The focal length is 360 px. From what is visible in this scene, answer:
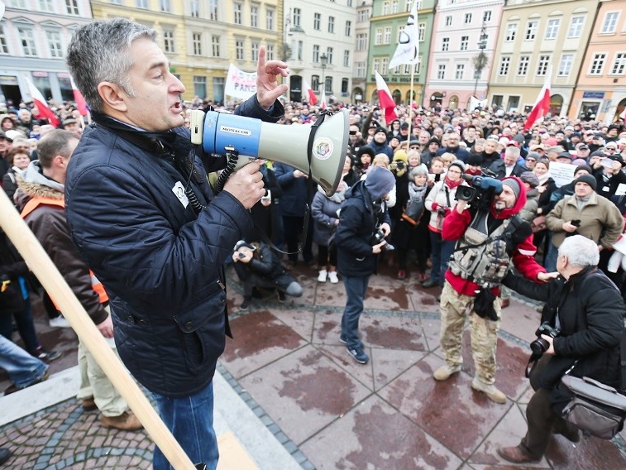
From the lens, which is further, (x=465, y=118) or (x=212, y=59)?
(x=212, y=59)

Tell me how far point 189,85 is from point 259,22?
9.71 m

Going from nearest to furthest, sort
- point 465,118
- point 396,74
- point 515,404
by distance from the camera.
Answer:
1. point 515,404
2. point 465,118
3. point 396,74

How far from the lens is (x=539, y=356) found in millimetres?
2469

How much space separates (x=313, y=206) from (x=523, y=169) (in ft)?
12.4

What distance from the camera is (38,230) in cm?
221

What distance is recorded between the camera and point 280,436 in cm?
278

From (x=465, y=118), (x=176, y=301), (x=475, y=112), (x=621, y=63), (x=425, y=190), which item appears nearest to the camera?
(x=176, y=301)

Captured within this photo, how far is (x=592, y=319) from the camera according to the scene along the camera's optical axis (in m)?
2.21

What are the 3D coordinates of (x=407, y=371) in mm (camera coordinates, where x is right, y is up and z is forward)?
(948, -1373, 3543)

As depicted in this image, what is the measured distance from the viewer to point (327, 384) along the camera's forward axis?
3360 mm

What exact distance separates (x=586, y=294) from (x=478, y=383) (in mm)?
1409

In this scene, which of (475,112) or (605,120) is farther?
(605,120)

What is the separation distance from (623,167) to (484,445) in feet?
22.9

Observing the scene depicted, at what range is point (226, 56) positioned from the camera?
32269 millimetres

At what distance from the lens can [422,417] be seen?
9.87ft

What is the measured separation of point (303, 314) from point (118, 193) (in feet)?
11.8

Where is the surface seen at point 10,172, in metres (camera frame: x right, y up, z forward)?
(-3.83, 0.79, 4.64)

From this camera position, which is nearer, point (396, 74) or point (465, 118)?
point (465, 118)

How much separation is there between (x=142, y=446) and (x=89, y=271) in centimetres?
130

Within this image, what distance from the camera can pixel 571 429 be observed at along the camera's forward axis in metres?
2.68

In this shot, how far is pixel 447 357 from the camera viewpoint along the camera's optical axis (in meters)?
3.42

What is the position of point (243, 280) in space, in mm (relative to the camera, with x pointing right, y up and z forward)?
(-906, -603, 4707)
